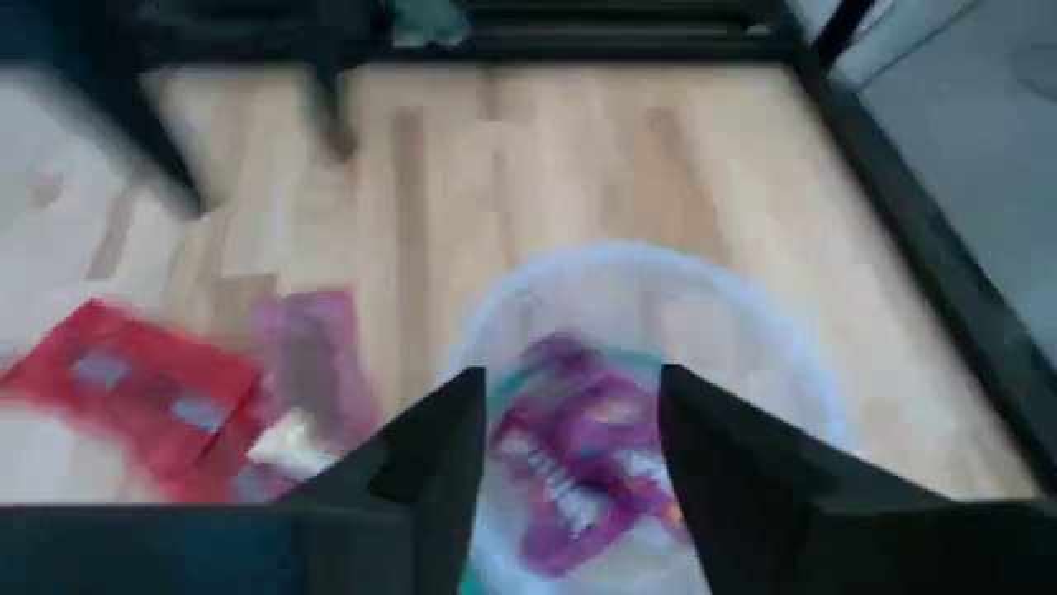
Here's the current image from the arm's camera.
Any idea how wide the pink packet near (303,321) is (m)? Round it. 0.04 m wide.
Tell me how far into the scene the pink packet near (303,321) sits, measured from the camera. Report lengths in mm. I'd say 291 mm.
